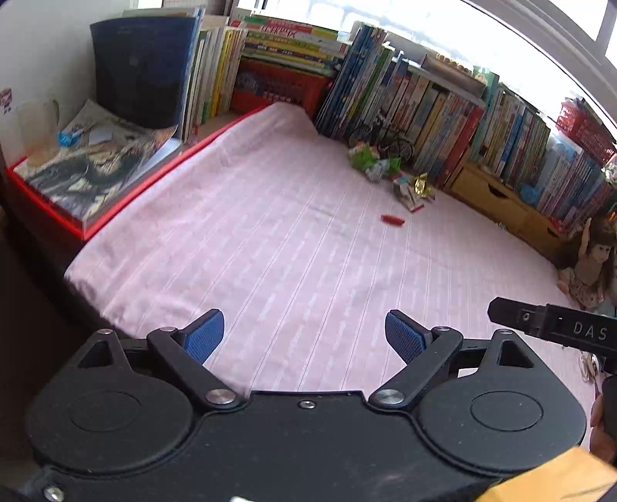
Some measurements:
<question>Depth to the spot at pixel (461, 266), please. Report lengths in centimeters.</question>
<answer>46.6 cm</answer>
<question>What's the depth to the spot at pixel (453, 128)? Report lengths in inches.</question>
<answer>23.2 in</answer>
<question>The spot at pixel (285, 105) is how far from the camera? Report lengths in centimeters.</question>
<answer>59.4 cm</answer>
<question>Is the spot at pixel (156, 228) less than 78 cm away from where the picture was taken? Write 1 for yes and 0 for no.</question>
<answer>1</answer>
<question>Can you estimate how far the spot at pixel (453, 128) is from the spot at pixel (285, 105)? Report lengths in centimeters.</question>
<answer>40.1 cm</answer>
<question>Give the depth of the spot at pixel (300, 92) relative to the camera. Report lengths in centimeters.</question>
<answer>59.8 cm</answer>
